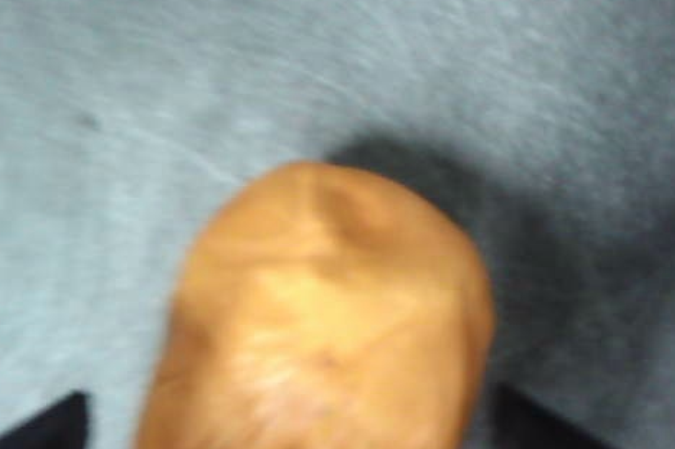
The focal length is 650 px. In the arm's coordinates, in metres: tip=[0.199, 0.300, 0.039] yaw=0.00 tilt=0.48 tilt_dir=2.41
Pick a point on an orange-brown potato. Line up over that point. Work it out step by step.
Orange-brown potato: pixel (314, 386)
Where the gripper would land: (294, 409)
Offset right in the picture: about 0.015 m
Offset up in the picture: about 0.014 m
Picture right, in the arm's axes = (cos(yaw), sin(yaw)) = (cos(0.00), sin(0.00)) = (1.000, 0.000)
Picture up, in the arm's axes = (-sin(yaw), cos(yaw)) = (0.000, 1.000)
Move = offset right * picture right + offset up * picture up = 0.015 * (1.000, 0.000) + 0.014 * (0.000, 1.000) = (0.015, 0.014) m
Target = tip + move = (0.199, 0.300) + (0.015, 0.014) = (0.214, 0.314) m
Distance to move = sqrt(0.015^2 + 0.014^2) = 0.021 m
Already lined up (within 0.02 m)? 0.021 >= 0.02, so no
